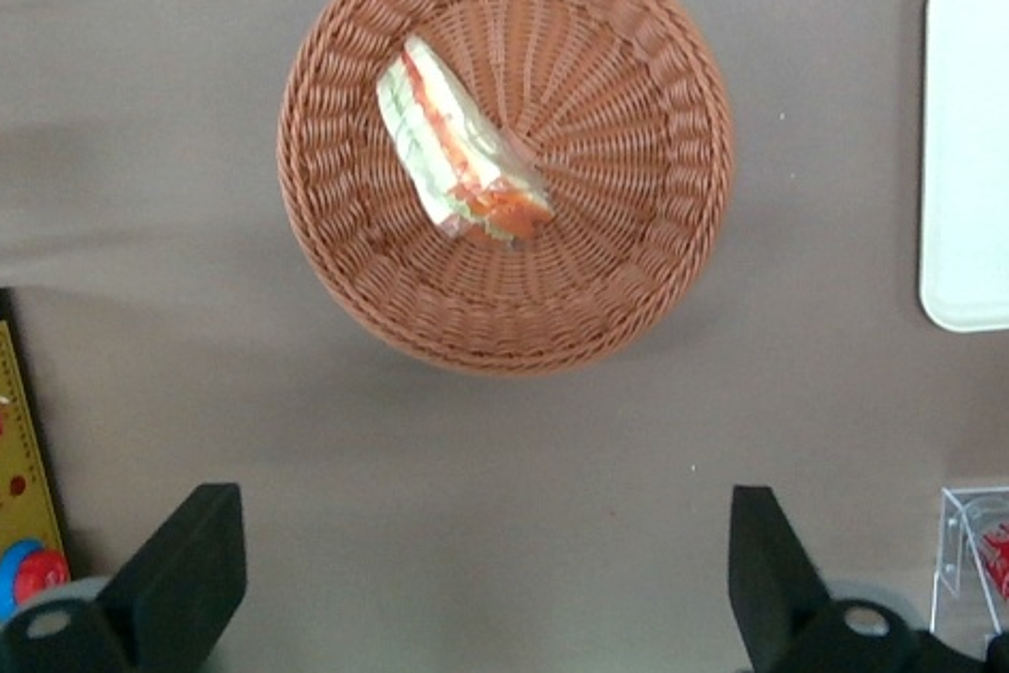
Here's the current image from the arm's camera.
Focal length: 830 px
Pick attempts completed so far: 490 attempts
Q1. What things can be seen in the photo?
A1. Wicker basket, sandwich, white tray, clear container, yellow board, gripper jaws

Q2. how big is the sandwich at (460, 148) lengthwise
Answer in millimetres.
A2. 141

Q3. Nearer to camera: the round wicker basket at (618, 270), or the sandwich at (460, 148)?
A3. sandwich

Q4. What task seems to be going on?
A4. Moving a sandwich into or out of a basket

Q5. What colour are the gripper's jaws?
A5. Black

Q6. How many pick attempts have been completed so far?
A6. 490 attempts

